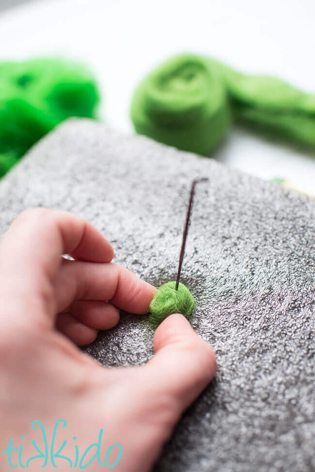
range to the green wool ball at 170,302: 25.8 cm
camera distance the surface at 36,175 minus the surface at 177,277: 5.2 cm
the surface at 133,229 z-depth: 29.7 cm
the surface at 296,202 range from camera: 29.4 cm
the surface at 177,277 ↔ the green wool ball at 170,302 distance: 1.7 cm
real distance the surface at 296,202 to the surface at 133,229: 8.2 cm
